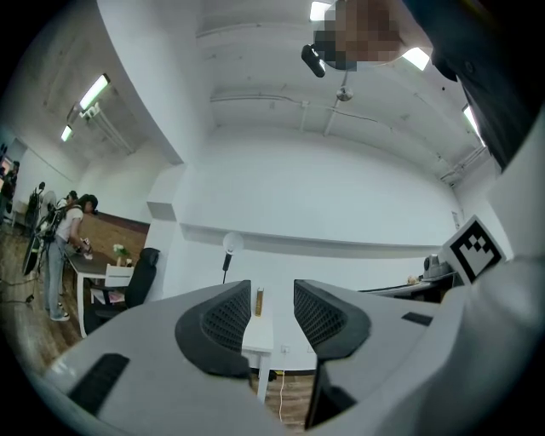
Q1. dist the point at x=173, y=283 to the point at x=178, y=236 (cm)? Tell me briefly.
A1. Looks like 50 centimetres.

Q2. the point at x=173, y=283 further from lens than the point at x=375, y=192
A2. No.

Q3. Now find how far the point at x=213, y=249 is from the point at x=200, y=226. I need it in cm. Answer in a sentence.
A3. It's about 26 centimetres.

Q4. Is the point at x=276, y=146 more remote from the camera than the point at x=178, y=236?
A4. Yes.

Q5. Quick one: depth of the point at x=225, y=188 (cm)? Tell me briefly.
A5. Estimated at 130 centimetres.

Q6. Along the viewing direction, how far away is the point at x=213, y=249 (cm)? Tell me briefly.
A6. 123 centimetres, roughly.

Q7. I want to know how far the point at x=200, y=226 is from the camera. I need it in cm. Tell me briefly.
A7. Depth: 119 centimetres.

